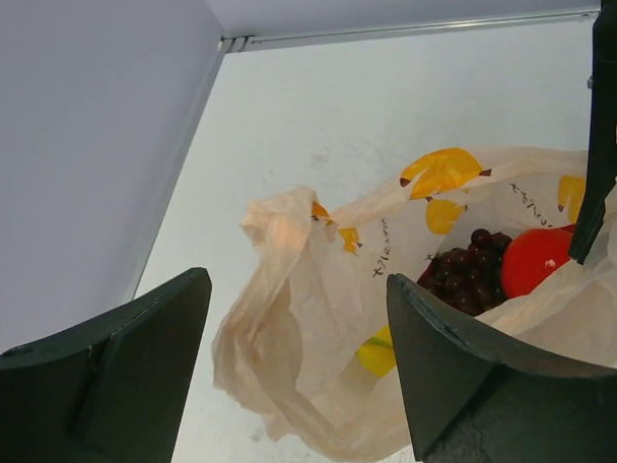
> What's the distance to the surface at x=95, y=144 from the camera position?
~562 mm
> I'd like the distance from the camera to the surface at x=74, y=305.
~554 mm
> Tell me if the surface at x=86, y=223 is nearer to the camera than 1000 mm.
Yes
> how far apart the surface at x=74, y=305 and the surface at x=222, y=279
~208 mm
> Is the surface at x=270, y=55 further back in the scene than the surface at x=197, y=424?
Yes
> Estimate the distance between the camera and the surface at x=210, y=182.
~656 mm
